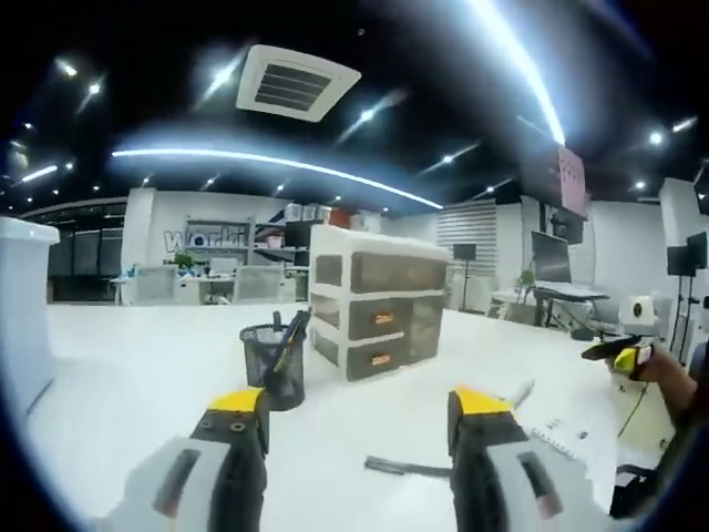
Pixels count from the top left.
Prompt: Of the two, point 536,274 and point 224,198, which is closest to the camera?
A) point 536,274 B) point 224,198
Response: A

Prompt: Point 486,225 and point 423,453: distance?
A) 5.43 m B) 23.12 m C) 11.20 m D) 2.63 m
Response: A

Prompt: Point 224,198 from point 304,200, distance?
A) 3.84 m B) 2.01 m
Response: B

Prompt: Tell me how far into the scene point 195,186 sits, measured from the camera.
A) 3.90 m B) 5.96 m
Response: A

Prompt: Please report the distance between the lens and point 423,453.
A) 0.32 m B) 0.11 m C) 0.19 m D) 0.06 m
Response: C

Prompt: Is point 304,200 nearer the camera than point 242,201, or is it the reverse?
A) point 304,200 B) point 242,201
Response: B

